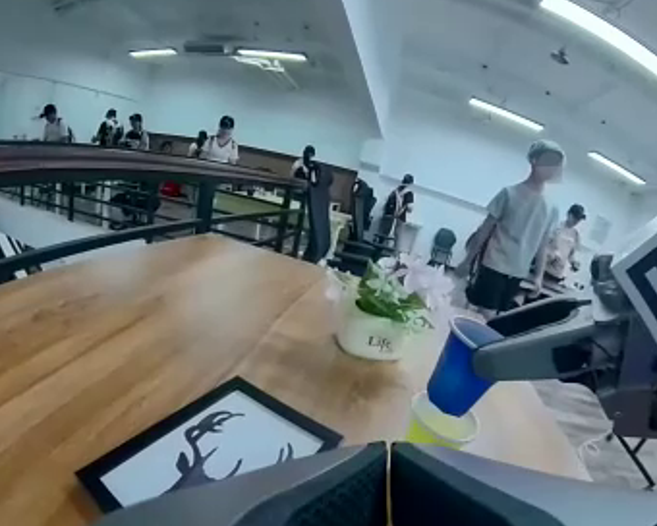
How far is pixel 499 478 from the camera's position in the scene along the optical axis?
5.9cm

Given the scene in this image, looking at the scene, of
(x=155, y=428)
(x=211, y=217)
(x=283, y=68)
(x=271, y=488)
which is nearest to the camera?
(x=271, y=488)

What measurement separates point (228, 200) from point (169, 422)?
2.58 meters

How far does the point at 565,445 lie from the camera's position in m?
0.30

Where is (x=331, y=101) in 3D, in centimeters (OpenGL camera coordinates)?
(-2.0, 313.0, -544.5)

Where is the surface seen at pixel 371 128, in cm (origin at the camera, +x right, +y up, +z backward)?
(72.6, 246.2, -513.6)

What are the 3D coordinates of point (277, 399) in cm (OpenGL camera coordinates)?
(-6.4, -15.7, -31.9)

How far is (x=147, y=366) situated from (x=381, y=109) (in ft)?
15.33

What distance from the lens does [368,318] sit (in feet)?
1.51

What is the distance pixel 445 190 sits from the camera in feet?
17.00

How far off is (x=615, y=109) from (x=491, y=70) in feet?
6.36

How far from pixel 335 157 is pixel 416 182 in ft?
5.31

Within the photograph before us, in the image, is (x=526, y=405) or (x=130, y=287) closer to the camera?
(x=526, y=405)

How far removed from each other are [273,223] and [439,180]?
12.712 feet

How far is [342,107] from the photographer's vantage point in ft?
17.82

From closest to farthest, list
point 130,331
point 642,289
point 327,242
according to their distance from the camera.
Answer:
point 642,289
point 130,331
point 327,242

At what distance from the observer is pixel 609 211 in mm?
4176

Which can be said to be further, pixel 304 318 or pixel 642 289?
pixel 304 318

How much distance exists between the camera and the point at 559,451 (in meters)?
0.29

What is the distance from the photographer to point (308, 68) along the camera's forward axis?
16.550 ft

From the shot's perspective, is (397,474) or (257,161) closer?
(397,474)

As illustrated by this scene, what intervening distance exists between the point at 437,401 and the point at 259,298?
0.45 metres

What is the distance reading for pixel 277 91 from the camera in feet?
18.16
